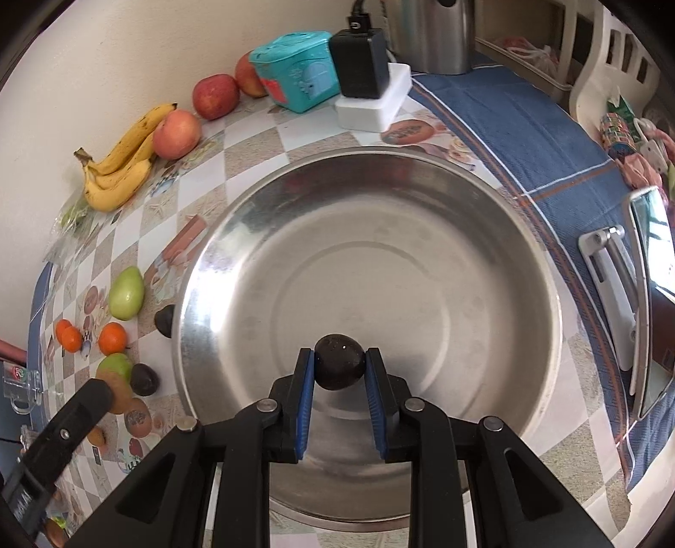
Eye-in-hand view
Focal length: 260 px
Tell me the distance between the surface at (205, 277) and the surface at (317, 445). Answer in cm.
13.2

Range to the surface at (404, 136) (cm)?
20.8

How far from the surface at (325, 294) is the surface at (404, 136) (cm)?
15.9

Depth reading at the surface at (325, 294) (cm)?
16.7

